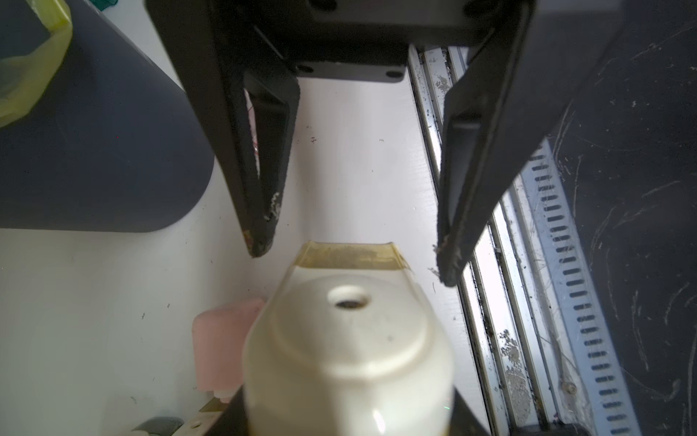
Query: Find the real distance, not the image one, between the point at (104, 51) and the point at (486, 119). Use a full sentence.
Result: The direct distance between the point at (104, 51) and the point at (486, 119) works out to 26.8 cm.
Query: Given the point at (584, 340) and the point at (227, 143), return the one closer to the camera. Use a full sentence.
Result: The nearer to the camera, of the point at (584, 340) and the point at (227, 143), is the point at (227, 143).
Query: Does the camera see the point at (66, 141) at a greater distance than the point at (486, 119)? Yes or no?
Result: Yes.
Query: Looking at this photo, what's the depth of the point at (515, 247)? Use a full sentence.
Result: Along the camera's viewing axis, the point at (515, 247) is 27.3 cm out.
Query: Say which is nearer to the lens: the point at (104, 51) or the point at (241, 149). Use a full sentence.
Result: Out of the point at (104, 51) and the point at (241, 149), closest to the camera is the point at (241, 149).
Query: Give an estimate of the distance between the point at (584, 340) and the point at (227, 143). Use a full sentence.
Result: Measured point to point, the point at (584, 340) and the point at (227, 143) are 36.0 cm apart.
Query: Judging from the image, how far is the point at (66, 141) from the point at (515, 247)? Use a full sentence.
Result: Measured point to point, the point at (66, 141) and the point at (515, 247) are 40.4 cm apart.
